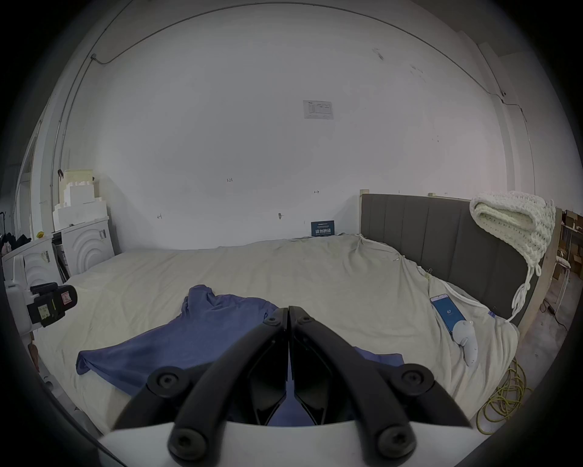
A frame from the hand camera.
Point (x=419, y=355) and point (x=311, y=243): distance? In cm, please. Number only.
86.4
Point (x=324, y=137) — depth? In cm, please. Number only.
112.0
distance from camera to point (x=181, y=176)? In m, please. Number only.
1.078
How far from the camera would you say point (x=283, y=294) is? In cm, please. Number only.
54.9
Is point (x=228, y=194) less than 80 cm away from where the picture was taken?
no
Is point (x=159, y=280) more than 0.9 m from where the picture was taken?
no
